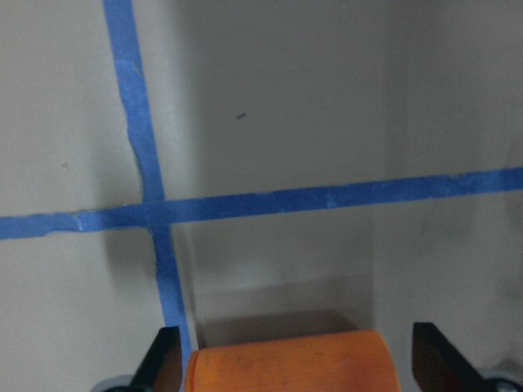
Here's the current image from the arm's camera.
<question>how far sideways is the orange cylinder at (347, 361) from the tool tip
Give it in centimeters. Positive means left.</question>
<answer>-2.0</answer>
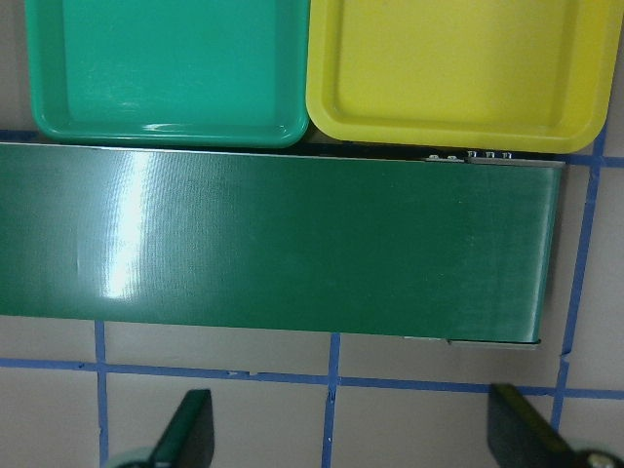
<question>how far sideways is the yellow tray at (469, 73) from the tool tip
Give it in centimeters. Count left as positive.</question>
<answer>-13.1</answer>
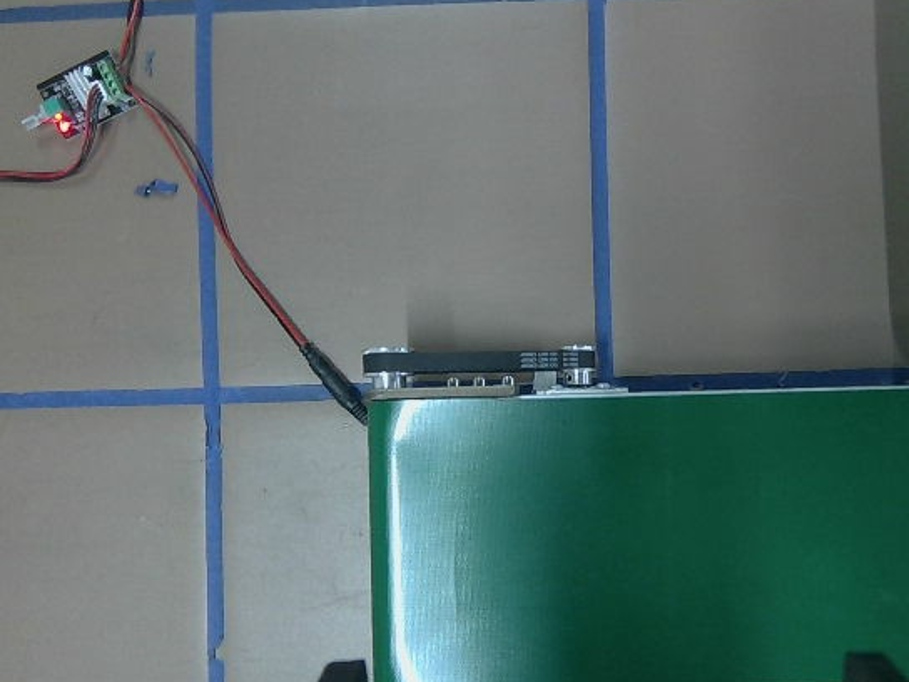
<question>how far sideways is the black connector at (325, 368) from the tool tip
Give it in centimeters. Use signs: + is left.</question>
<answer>14.3</answer>
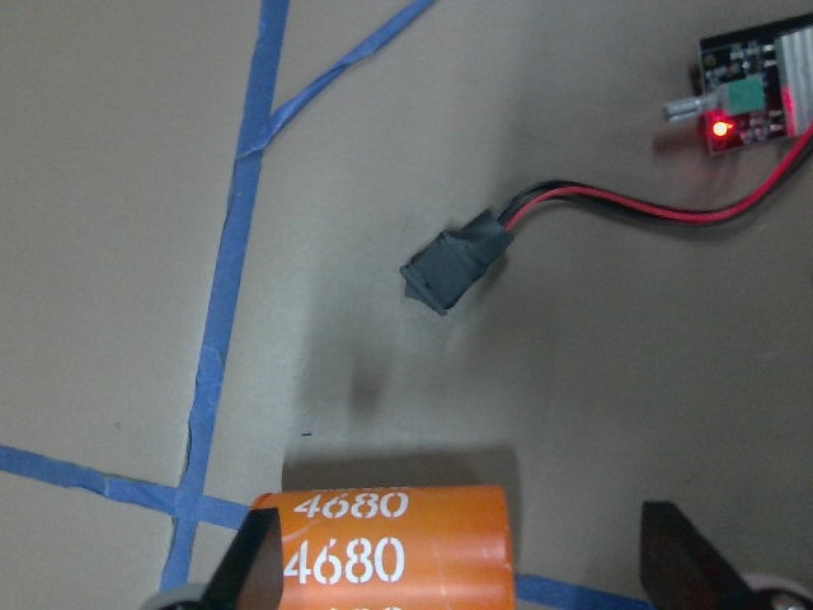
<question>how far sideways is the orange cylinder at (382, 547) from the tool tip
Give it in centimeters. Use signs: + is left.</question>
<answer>2.0</answer>
